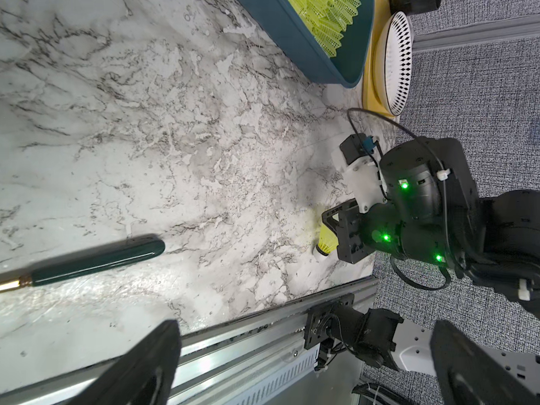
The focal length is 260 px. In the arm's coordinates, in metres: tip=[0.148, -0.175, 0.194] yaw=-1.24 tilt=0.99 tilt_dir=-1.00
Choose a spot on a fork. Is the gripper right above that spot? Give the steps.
Fork: pixel (94, 261)
Spot straight below the gripper: (100, 220)
Offset right in the picture: about -0.010 m
Offset up in the picture: about -0.024 m
Picture right, in the arm's axes = (cos(yaw), sin(yaw)) = (cos(-1.24), sin(-1.24)) = (0.325, -0.946)
Picture up, in the arm's axes = (-sin(yaw), cos(yaw)) = (0.946, 0.325)
Move = offset right * picture right + offset up * picture up = -0.010 * (0.325, -0.946) + (-0.024) * (0.946, 0.325) = (-0.026, 0.002) m
New position = tip + move = (0.148, -0.175) + (-0.026, 0.002) = (0.122, -0.173) m
Distance to move = sqrt((-0.026)^2 + 0.002^2) = 0.026 m
Lined up (within 0.02 m)? 0.026 >= 0.02, so no
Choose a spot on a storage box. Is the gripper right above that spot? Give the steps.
Storage box: pixel (283, 33)
Spot straight below the gripper: (100, 220)
Offset right in the picture: about 0.184 m
Offset up in the picture: about 0.150 m
Picture right, in the arm's axes = (cos(yaw), sin(yaw)) = (cos(-1.24), sin(-1.24)) = (0.325, -0.946)
Picture up, in the arm's axes = (-sin(yaw), cos(yaw)) = (0.946, 0.325)
Move = offset right * picture right + offset up * picture up = 0.184 * (0.325, -0.946) + 0.150 * (0.946, 0.325) = (0.202, -0.125) m
New position = tip + move = (0.148, -0.175) + (0.202, -0.125) = (0.350, -0.300) m
Distance to move = sqrt(0.202^2 + (-0.125)^2) = 0.238 m
Lined up (within 0.02 m)? 0.238 >= 0.02, so no
